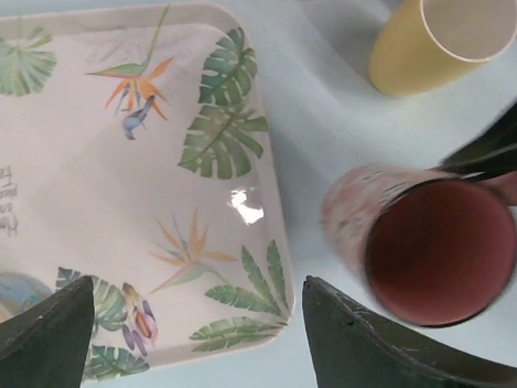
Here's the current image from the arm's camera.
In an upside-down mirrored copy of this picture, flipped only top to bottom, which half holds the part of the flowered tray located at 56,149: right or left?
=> left
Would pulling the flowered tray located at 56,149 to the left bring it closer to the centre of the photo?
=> no
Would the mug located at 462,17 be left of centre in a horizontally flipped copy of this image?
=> yes
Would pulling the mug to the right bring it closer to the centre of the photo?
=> no
